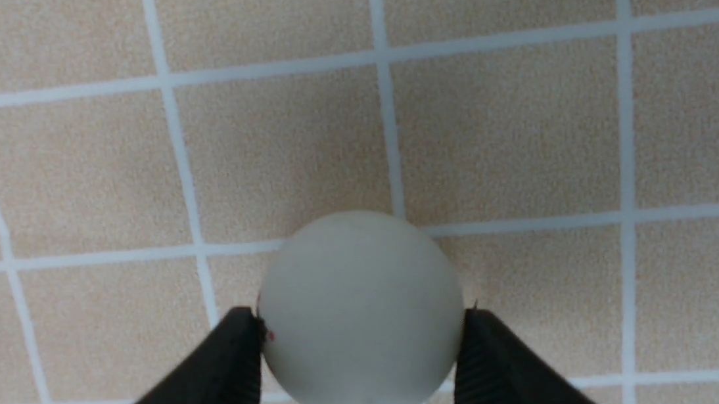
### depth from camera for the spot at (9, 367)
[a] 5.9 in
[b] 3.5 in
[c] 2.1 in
[a] 5.9 in

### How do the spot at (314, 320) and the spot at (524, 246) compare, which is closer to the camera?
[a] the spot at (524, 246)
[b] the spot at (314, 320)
[b] the spot at (314, 320)

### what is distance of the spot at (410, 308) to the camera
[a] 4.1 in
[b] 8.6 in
[a] 4.1 in

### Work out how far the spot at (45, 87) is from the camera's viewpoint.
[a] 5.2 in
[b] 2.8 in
[a] 5.2 in

